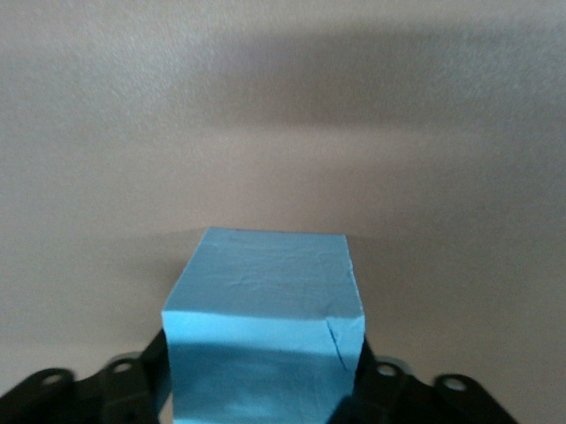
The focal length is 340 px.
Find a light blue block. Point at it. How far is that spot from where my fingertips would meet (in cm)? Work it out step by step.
Where the fingertips would meet: pixel (264, 345), depth ≈ 16.4 cm
Light blue block: pixel (263, 326), depth ≈ 10.3 cm
Ahead = object depth − fingertip depth = 10.3 − 16.4 = -6.1 cm
Right of the fingertips ≈ 0.4 cm
Down from the fingertips ≈ -2.9 cm
Distance = √(ahead² + right² + down²) = √((-6.1)² + 0.4² + (-2.9)²) = 6.8 cm
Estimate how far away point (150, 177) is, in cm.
14.2
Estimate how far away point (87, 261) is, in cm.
15.7
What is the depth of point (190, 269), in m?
0.121
